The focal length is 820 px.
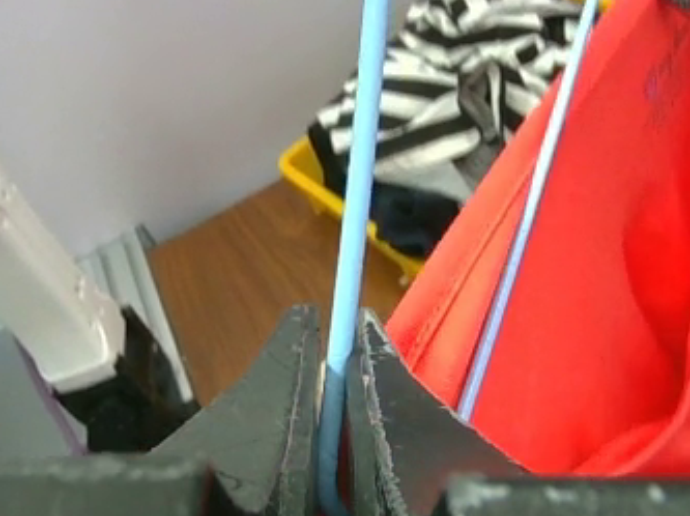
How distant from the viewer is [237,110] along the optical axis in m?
0.883

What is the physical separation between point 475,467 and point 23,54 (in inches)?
31.79

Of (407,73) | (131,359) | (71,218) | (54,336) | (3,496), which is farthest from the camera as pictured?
(71,218)

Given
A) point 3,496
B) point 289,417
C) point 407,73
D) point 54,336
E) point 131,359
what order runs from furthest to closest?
point 407,73
point 131,359
point 54,336
point 289,417
point 3,496

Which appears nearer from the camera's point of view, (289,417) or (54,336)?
(289,417)

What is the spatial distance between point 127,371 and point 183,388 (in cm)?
15.5

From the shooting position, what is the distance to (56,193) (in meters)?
0.860

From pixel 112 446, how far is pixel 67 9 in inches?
15.68

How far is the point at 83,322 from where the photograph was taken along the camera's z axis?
0.567 metres

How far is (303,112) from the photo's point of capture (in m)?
0.918

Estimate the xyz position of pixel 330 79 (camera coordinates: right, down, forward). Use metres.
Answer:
(-0.016, -0.200, 0.906)

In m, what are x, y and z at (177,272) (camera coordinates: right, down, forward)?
(-0.179, 0.015, 0.870)

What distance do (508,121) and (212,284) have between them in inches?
13.73

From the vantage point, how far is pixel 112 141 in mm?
848

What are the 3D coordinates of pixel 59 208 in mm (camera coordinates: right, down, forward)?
(-307, -54, 872)

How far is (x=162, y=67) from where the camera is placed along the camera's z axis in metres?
0.817

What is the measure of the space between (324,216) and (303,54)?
178mm

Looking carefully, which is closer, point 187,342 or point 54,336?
point 54,336

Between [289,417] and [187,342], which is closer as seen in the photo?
[289,417]

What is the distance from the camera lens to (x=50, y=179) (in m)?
0.847

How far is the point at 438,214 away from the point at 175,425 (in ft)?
0.929

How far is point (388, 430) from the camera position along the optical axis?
0.087m

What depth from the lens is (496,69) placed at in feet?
2.258
